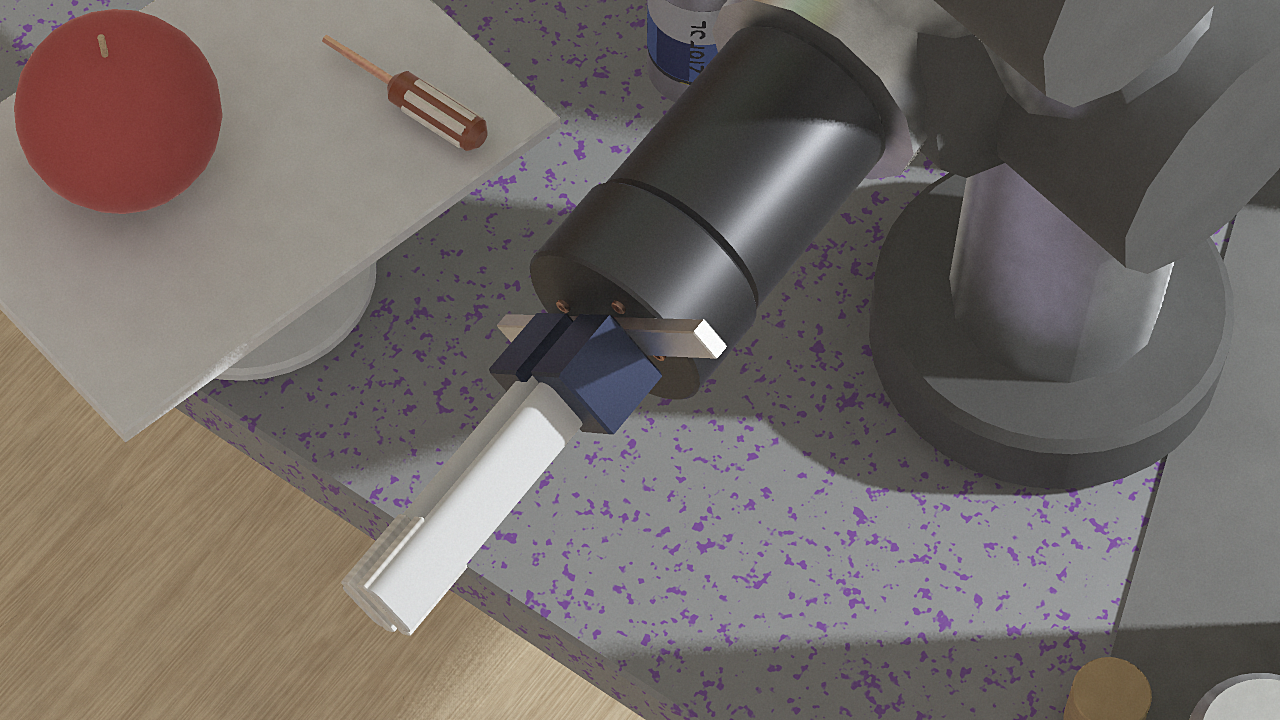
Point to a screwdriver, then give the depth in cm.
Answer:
(425, 103), 113.4 cm

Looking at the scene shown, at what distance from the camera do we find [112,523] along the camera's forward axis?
215.7cm

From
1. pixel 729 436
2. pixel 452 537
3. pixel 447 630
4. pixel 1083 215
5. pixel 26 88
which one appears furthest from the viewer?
pixel 447 630

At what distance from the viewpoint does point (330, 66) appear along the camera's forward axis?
1160 millimetres

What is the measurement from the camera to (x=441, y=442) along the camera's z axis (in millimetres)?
1174

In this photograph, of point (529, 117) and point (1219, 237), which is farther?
point (1219, 237)

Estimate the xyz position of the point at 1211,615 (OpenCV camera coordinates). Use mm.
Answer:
(215, 96, 1135)

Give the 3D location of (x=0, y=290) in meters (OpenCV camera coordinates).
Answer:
(-0.234, -0.025, 1.106)

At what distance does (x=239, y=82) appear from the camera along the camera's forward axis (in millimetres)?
1156

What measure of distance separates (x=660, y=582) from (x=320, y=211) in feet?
0.622

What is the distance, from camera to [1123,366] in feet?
3.777

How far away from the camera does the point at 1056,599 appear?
44.90 inches

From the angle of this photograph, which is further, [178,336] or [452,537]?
[178,336]

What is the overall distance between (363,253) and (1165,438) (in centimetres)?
31.2

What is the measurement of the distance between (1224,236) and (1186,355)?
0.302ft

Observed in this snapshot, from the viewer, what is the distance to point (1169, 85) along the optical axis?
972 millimetres

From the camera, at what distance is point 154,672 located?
209.7cm

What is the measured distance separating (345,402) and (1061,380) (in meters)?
0.278
